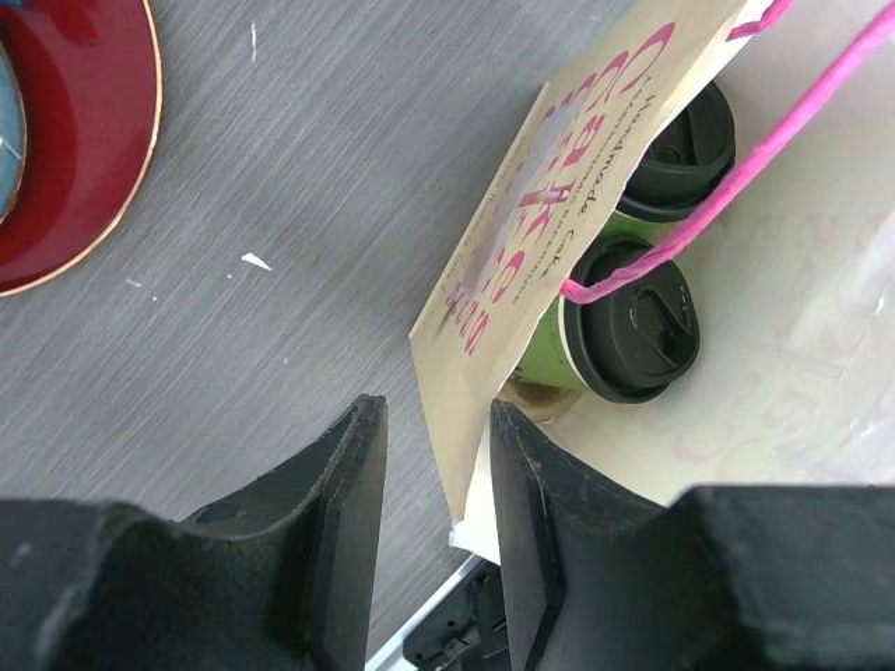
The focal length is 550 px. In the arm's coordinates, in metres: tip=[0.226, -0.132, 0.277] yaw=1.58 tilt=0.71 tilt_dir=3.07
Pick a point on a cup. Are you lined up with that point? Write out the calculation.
Cup: pixel (623, 345)
Going straight down, the gripper lands at: (415, 305)
Gap right in the picture: about 0.096 m
Gap up in the picture: about -0.004 m
Picture right, in the arm's axes = (cos(yaw), sin(yaw)) = (cos(1.58), sin(1.58)) = (-0.009, 1.000)
Picture up, in the arm's axes = (-sin(yaw), cos(yaw)) = (-1.000, -0.009)
Move = gap right * picture right + gap up * picture up = 0.096 * (-0.009, 1.000) + (-0.004) * (-1.000, -0.009) = (0.003, 0.096) m
Target = tip + move = (0.226, -0.132) + (0.003, 0.096) = (0.229, -0.036) m
Distance to move = sqrt(0.003^2 + 0.096^2) = 0.096 m
Lined up (within 0.02 m)? 0.096 >= 0.02, so no
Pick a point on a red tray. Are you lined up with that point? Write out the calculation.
Red tray: pixel (86, 59)
Going straight down, the gripper lands at: (415, 305)
Gap right in the picture: about -0.214 m
Gap up in the picture: about 0.165 m
Picture right, in the arm's axes = (cos(yaw), sin(yaw)) = (cos(1.58), sin(1.58)) = (-0.009, 1.000)
Picture up, in the arm's axes = (-sin(yaw), cos(yaw)) = (-1.000, -0.009)
Move = gap right * picture right + gap up * picture up = -0.214 * (-0.009, 1.000) + 0.165 * (-1.000, -0.009) = (-0.163, -0.215) m
Target = tip + move = (0.226, -0.132) + (-0.163, -0.215) = (0.063, -0.347) m
Distance to move = sqrt((-0.163)^2 + (-0.215)^2) = 0.270 m
Lined up (within 0.02 m)? 0.270 >= 0.02, so no
